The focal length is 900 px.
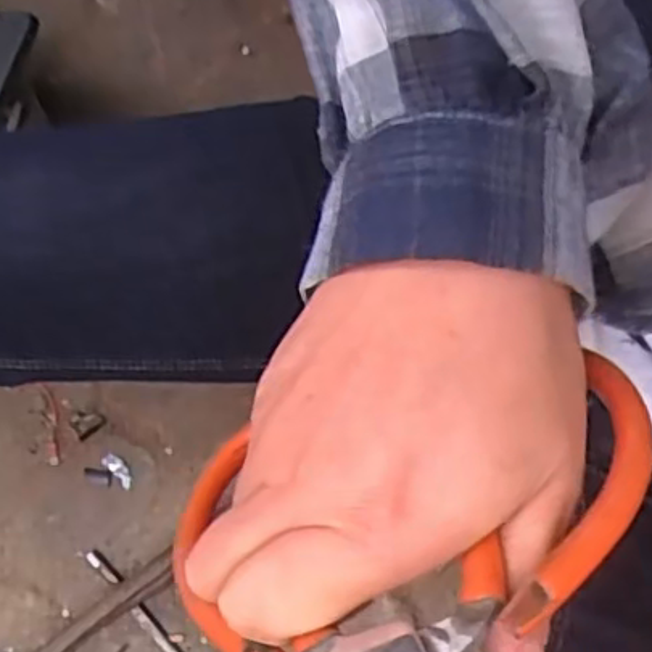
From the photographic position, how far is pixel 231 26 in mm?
841

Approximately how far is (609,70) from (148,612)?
1.932 ft

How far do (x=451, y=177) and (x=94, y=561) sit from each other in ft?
1.892

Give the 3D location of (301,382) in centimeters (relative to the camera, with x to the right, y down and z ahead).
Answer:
(-0.6, 1.5, 23.5)

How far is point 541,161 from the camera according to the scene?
0.231 m

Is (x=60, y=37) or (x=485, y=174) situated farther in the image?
(x=60, y=37)

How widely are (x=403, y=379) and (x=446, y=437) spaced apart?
0.018 m

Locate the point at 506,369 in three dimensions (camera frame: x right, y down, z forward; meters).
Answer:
(0.045, 0.011, 0.223)

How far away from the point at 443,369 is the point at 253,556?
0.218ft

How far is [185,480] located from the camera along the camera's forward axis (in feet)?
2.448

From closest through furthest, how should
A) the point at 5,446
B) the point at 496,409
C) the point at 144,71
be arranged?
the point at 496,409
the point at 5,446
the point at 144,71

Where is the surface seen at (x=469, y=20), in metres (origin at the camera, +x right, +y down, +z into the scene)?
(0.035, -0.074, 0.228)

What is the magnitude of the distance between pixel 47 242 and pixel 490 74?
258 mm

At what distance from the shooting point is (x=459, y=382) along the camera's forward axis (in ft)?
0.724

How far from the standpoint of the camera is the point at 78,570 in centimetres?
72.0

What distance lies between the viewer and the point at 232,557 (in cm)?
22.8

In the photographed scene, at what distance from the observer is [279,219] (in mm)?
434

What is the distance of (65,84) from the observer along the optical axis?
0.821m

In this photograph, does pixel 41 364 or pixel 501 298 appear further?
pixel 41 364

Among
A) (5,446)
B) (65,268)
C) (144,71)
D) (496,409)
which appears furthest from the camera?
(144,71)

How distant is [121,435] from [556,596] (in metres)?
0.589

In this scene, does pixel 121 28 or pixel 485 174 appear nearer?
pixel 485 174

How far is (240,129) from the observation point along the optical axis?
45.3 centimetres
